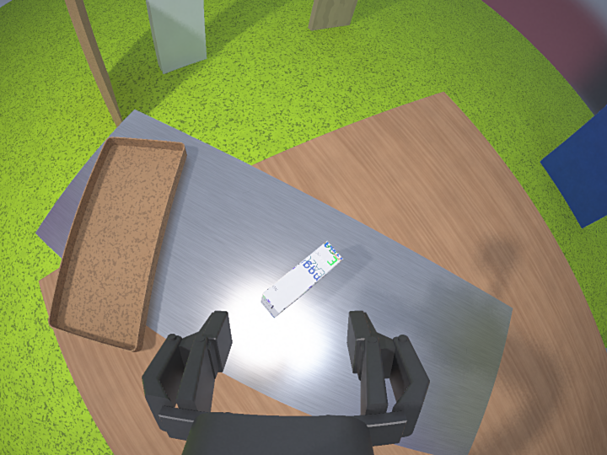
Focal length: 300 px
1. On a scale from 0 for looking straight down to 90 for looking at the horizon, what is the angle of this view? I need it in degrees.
Around 24°
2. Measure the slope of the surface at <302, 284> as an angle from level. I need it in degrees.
Around 0°
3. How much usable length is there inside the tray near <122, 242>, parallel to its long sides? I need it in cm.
Around 26.3 centimeters
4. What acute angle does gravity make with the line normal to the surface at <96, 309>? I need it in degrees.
Around 0°
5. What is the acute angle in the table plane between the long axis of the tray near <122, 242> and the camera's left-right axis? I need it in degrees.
Around 85°
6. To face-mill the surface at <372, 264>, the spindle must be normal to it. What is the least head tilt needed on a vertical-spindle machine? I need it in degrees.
Around 0°
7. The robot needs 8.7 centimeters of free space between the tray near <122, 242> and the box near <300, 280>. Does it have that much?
Yes
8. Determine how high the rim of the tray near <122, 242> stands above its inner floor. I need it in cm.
Around 1.8 centimeters
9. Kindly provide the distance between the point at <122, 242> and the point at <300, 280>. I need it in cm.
Around 22.4 centimeters
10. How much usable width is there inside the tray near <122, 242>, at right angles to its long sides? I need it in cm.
Around 12.1 centimeters
